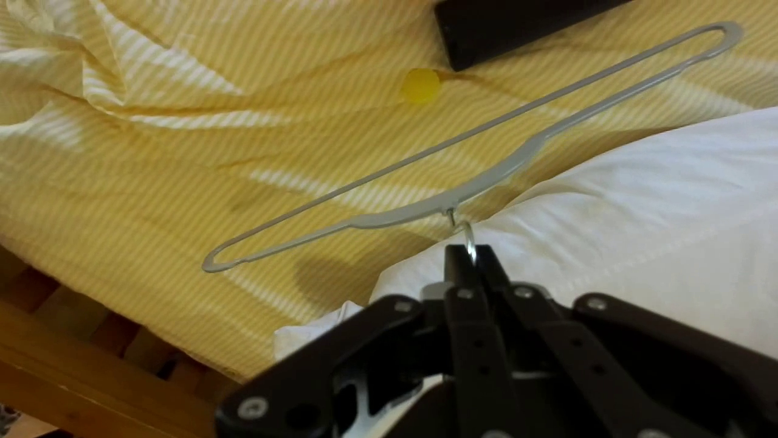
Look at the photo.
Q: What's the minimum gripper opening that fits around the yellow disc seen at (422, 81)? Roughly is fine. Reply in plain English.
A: It's about 3 centimeters across.
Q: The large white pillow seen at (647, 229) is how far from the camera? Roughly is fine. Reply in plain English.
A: About 33 centimeters from the camera.
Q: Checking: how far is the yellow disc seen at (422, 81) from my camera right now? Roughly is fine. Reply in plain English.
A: Estimated at 39 centimeters.
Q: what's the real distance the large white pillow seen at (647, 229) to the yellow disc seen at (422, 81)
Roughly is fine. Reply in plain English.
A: Estimated: 21 centimeters.
